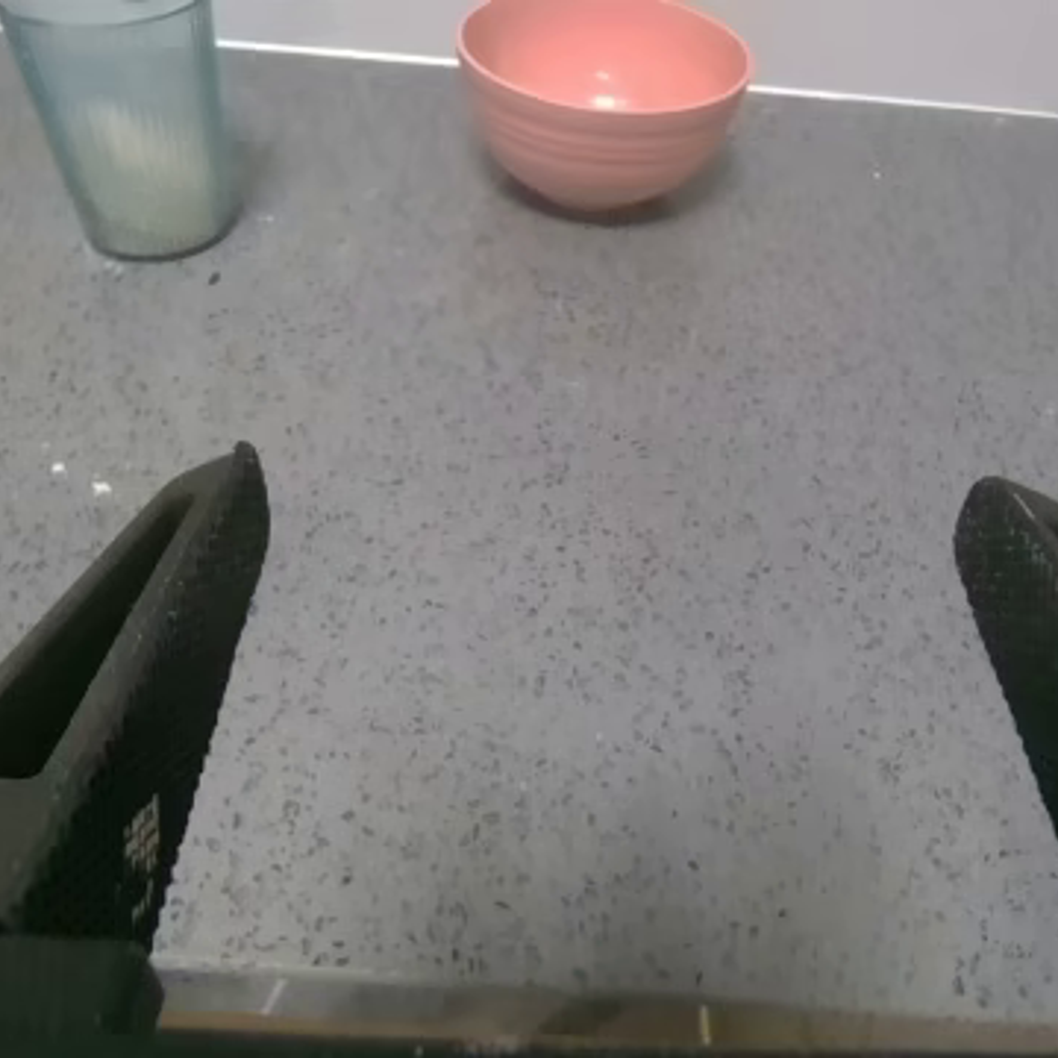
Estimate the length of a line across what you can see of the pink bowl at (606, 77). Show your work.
Physical span ~ 12.2 cm
Edges: (474, 105), (736, 105)
Span in pixels = 736 - 474 = 262 px
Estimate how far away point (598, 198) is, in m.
0.470
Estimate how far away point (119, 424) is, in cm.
37.1
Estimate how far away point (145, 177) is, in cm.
41.2
